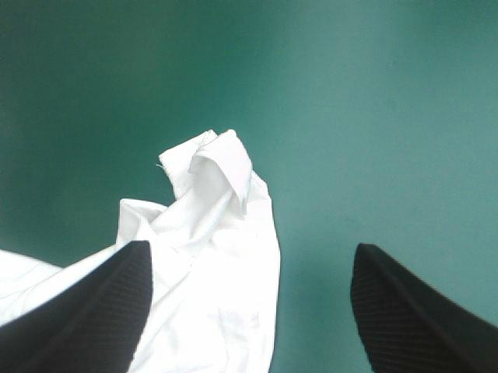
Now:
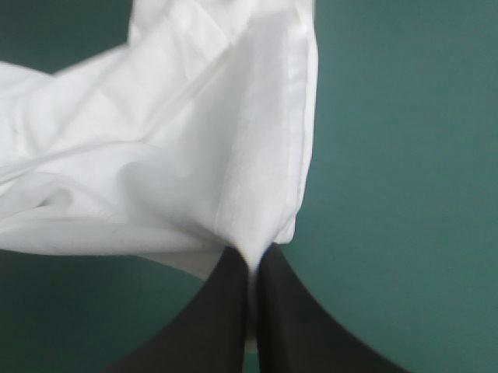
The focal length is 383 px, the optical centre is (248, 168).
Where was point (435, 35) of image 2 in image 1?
[402, 224]
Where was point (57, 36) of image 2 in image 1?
[55, 228]
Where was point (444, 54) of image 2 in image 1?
[413, 244]
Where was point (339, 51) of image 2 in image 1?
[304, 240]
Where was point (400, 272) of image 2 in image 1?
out of view
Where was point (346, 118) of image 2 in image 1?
[313, 309]
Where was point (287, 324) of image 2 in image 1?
on the gripper
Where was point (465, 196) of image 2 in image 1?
out of view
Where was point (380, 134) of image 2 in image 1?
[349, 328]
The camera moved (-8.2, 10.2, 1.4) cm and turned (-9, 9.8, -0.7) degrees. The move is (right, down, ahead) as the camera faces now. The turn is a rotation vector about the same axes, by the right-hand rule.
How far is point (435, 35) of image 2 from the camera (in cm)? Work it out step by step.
In image 1: (402, 224)
Lens distortion: small
Without the rotation = (402, 224) rotated by (9, -9.8, 0.7) degrees = (329, 163)
Disparity in y = 163 - 35 = 128 px
Pixels from centre = 163 - 168 = -5 px
Depth = (focal length * move down - pixels from centre * move ahead) / disparity = (383 * 10.2 - (-5) * 1.4) / 128 = (3906.6 - (-7)) / 128 = 3913.6 / 128 = 30.6 cm
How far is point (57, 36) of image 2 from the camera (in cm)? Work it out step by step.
In image 1: (55, 228)
Lens distortion: small
Without the rotation = (55, 228) rotated by (9, -9.8, 0.7) degrees = (-33, 167)
Disparity in y = 167 - 36 = 131 px
Pixels from centre = 167 - 168 = -1 px
Depth = (focal length * move down - pixels from centre * move ahead) / disparity = (383 * 10.2 - (-1) * 1.4) / 131 = (3906.6 - (-1.4)) / 131 = 3908 / 131 = 29.8 cm
